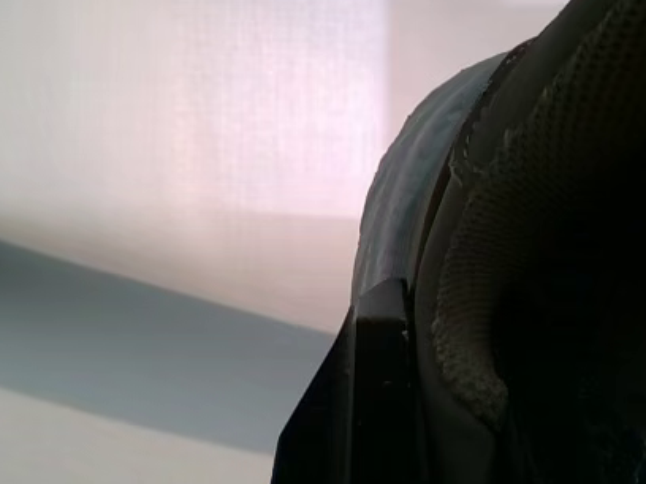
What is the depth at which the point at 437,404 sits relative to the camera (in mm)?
66

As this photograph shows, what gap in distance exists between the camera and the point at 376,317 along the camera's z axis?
7.1 centimetres

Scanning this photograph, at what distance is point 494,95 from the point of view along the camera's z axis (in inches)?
2.54

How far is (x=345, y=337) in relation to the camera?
0.072 metres

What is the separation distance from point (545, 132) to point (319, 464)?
0.132 feet

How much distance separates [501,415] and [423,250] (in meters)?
0.021

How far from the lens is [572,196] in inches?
2.52

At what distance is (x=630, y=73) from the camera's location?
5.8 centimetres

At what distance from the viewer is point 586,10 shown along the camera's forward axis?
5.9 cm

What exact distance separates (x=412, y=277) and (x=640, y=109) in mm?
32

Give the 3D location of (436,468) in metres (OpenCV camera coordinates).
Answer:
(0.012, 0.025, 0.067)

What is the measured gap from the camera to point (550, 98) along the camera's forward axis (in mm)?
59

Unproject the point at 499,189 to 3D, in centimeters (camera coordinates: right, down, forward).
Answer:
(1.8, -0.5, 6.2)

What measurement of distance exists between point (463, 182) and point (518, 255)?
0.034ft

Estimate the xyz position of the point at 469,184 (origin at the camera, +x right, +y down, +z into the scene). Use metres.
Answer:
(0.015, -0.006, 0.064)

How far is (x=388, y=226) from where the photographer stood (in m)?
0.101
